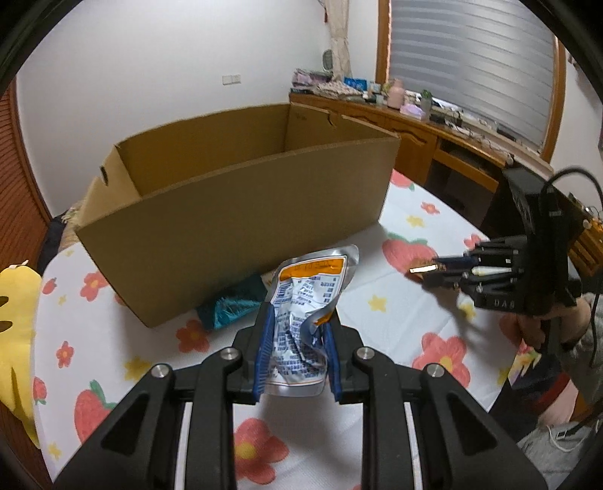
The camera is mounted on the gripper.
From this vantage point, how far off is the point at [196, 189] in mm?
129

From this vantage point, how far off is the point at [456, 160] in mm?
991

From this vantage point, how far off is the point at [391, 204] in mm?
341

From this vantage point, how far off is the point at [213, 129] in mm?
308

